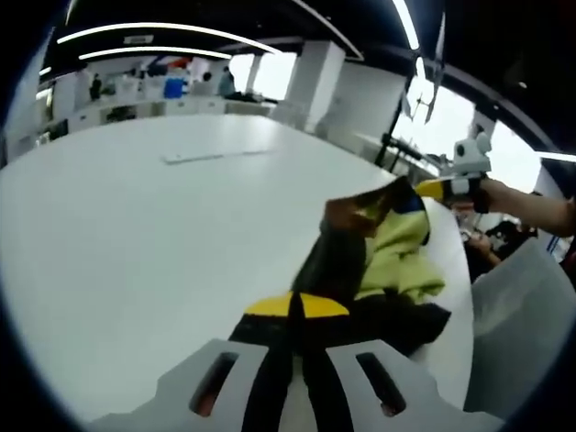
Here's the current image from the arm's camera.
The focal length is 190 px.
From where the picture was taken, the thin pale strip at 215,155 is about 39.5 centimeters away.
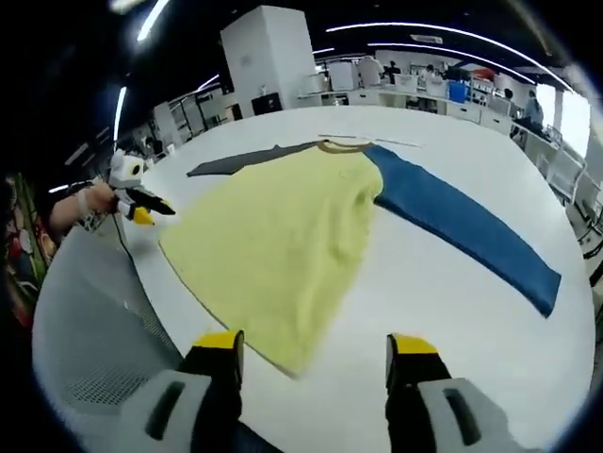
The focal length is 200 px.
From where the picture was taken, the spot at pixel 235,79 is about 228.0 centimeters away.
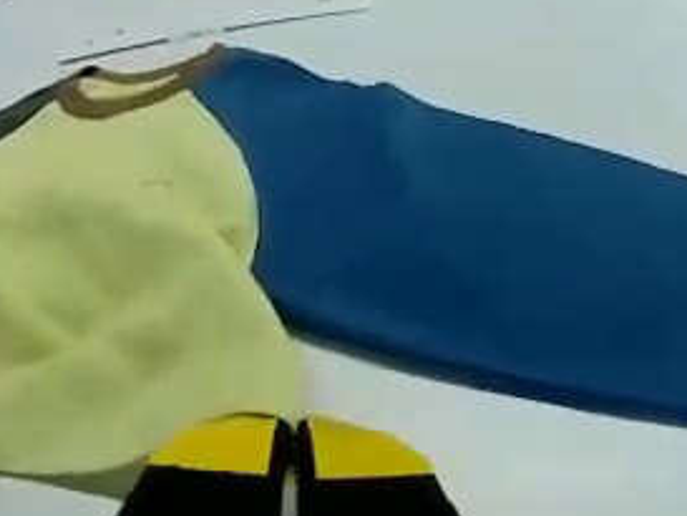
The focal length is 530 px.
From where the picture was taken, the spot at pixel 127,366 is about 15.9 centimeters away.
